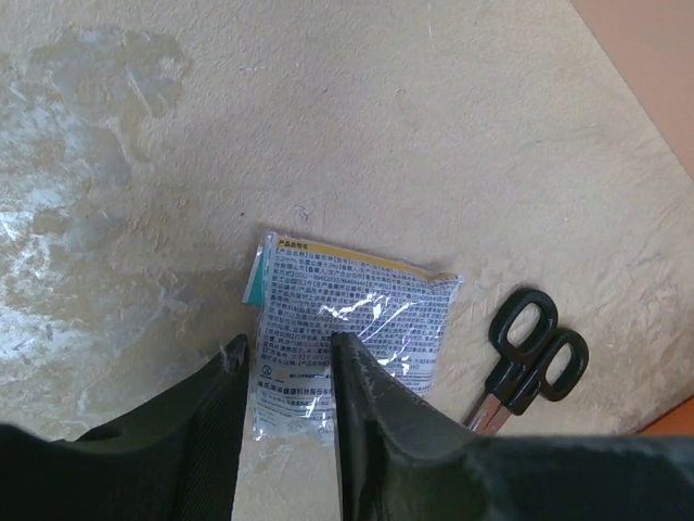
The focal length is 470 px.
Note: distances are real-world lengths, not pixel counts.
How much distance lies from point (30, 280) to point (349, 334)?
9.1 centimetres

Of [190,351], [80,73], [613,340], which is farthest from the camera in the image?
[613,340]

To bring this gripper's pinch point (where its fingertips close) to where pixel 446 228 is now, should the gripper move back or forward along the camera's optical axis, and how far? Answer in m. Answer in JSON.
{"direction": "forward", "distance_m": 0.029}

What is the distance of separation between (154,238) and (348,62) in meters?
0.08

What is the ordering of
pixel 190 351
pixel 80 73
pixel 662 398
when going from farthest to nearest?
pixel 662 398 → pixel 190 351 → pixel 80 73

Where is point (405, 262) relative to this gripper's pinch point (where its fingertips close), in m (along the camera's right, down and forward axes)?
(0.036, -0.026, 0.023)

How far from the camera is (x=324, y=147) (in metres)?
0.15

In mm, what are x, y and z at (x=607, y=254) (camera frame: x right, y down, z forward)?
(120, -3, 221)

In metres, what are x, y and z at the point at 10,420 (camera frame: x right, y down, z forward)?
(-0.094, 0.045, 0.124)

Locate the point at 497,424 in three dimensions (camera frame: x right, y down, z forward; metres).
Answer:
(0.067, 0.073, 0.210)

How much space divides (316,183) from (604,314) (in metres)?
0.16

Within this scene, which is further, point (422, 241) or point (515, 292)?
point (515, 292)

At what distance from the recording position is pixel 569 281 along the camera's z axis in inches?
8.39

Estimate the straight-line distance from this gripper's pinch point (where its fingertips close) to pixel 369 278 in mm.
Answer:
31

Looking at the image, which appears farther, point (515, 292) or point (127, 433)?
point (515, 292)

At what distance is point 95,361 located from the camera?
0.13 meters

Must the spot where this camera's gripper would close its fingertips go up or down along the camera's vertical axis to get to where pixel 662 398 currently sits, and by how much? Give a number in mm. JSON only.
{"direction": "down", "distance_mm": 52}

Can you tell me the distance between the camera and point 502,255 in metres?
0.19

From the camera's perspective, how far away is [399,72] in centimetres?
15.5

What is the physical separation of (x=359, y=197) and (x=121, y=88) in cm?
7.8

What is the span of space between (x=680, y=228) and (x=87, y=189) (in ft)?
0.87

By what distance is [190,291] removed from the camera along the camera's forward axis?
5.48 inches

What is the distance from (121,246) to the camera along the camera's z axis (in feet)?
0.42

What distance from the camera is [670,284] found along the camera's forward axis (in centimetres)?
24.8

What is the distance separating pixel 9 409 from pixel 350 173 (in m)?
0.12

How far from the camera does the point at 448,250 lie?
17.9 cm

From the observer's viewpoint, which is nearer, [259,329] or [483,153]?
[259,329]
